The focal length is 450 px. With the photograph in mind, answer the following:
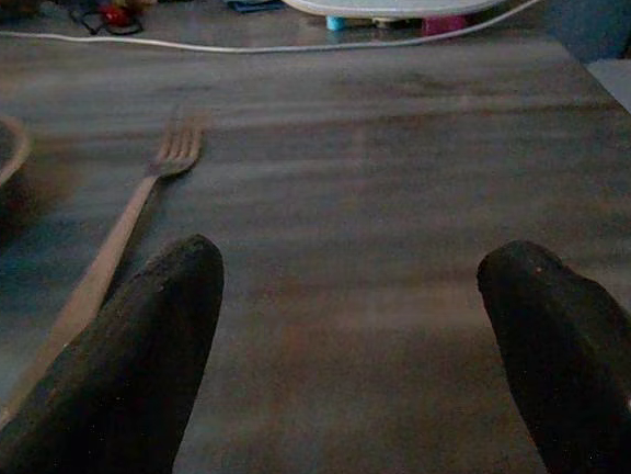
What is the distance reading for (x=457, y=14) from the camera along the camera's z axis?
15.07 inches

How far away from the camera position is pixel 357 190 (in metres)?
0.198

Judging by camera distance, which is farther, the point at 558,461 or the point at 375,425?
the point at 375,425

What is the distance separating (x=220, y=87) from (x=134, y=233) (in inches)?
6.04

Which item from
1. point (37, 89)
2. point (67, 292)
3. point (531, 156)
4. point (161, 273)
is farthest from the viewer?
point (37, 89)

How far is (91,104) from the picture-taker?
0.295 m

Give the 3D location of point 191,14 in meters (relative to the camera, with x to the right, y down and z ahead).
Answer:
(-0.133, -0.237, 0.472)

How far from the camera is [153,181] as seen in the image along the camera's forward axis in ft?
0.702

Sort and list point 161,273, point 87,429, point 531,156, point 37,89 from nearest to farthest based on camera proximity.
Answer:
point 87,429 → point 161,273 → point 531,156 → point 37,89

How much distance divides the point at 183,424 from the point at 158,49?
377mm

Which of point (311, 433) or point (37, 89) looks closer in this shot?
point (311, 433)

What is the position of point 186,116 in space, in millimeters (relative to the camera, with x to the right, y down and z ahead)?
(-78, -72, 267)

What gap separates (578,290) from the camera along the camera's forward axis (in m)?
0.071

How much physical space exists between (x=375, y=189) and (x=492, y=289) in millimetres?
108

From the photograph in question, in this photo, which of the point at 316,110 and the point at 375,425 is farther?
the point at 316,110

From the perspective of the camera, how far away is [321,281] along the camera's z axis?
0.160 metres

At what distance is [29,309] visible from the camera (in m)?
0.158

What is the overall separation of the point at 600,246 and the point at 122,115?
0.265 meters

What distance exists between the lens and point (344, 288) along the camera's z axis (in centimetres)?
15.6

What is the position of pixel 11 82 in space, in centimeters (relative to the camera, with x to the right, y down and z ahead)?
(-23.5, -11.9, 34.3)

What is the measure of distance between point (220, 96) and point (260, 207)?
0.132 metres

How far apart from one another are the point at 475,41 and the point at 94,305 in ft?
1.068

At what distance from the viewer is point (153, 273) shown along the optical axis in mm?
78
